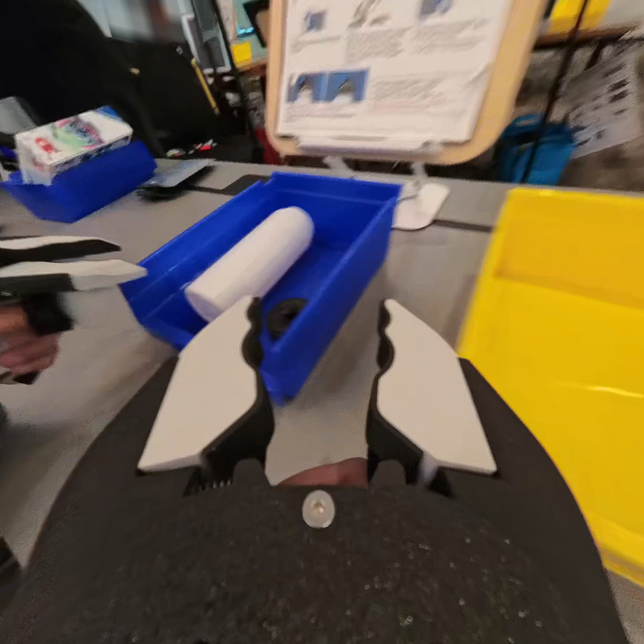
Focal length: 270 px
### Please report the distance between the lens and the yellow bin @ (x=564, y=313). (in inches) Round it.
Roughly 12 in from the viewpoint.

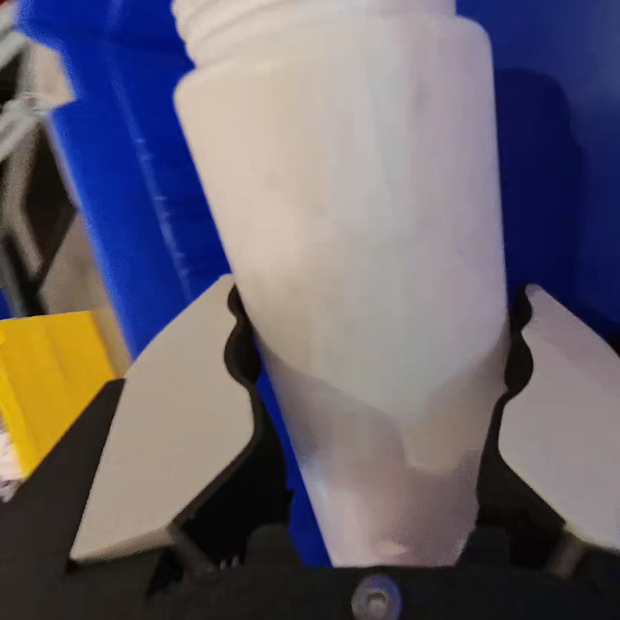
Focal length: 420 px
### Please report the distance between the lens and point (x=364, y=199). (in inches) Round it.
Roughly 3 in from the viewpoint.

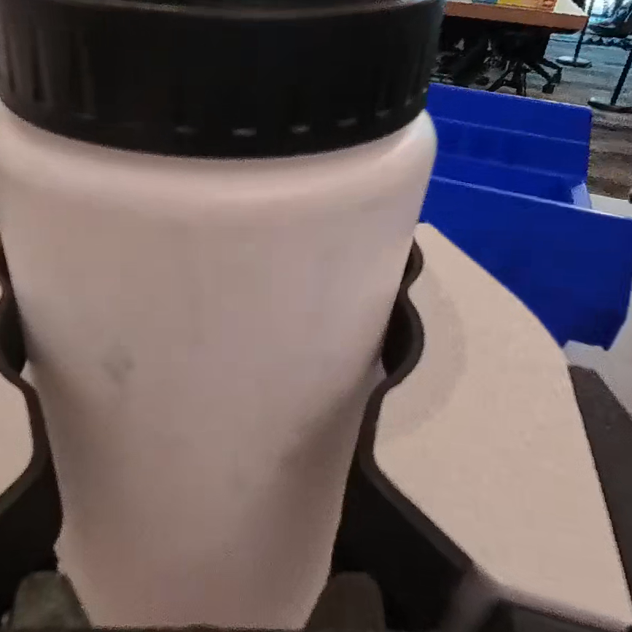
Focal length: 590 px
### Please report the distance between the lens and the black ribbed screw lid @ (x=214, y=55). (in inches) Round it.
Roughly 2 in from the viewpoint.

